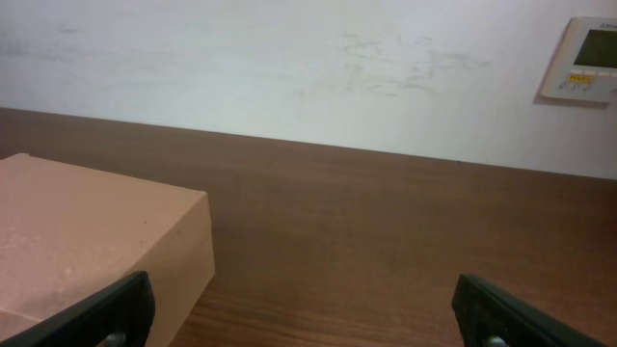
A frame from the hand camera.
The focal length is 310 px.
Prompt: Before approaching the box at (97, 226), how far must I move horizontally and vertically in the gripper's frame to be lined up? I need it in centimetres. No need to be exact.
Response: 15cm to the left, 5cm down.

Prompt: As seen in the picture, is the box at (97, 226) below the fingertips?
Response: No.

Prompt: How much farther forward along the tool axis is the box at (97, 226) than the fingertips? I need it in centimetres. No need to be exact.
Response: 11cm.

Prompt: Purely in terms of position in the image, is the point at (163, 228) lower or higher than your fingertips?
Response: Higher.

